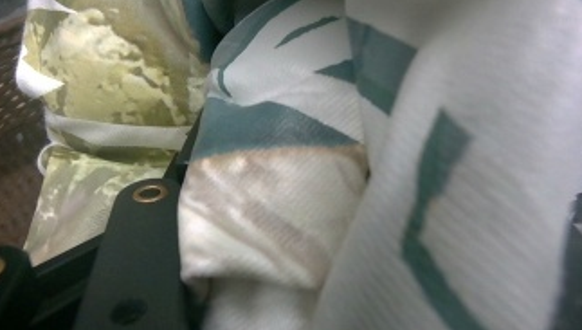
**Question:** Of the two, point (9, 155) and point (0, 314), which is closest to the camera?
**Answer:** point (0, 314)

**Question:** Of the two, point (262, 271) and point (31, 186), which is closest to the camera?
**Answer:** point (262, 271)

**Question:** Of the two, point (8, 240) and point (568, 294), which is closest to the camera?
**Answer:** point (568, 294)

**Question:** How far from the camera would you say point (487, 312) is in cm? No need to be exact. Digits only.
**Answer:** 5

